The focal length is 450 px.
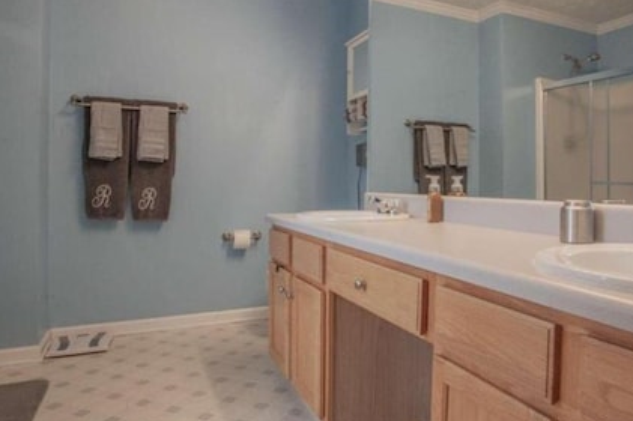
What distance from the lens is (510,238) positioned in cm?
119

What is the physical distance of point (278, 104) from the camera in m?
3.15

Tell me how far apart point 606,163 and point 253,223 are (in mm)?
2361

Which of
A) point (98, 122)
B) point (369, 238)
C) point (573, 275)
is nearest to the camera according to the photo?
point (573, 275)

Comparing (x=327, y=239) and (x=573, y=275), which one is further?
(x=327, y=239)

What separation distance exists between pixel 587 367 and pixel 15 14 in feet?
9.50

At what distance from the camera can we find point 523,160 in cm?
141

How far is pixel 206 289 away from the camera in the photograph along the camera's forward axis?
308 centimetres

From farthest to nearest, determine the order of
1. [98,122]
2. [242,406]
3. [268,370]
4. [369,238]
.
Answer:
[98,122] → [268,370] → [242,406] → [369,238]

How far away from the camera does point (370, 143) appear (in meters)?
2.32

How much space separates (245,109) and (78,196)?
3.59 feet

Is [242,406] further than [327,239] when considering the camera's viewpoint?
Yes

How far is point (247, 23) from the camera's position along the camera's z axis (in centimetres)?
306

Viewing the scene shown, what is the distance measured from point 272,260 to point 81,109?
1.56 metres

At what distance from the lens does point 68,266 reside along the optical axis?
282cm

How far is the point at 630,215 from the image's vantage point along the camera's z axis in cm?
100

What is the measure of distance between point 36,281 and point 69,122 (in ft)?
2.92

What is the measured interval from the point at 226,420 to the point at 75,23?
232 centimetres

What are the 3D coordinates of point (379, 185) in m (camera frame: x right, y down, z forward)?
(0.33, -0.13, 2.29)

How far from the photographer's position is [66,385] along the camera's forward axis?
2220 millimetres

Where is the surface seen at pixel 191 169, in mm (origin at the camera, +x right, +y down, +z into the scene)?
(-767, -266, 3005)

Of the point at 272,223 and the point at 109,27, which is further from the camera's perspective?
the point at 109,27

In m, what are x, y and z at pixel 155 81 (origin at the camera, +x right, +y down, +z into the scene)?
(-0.96, -0.79, 2.91)
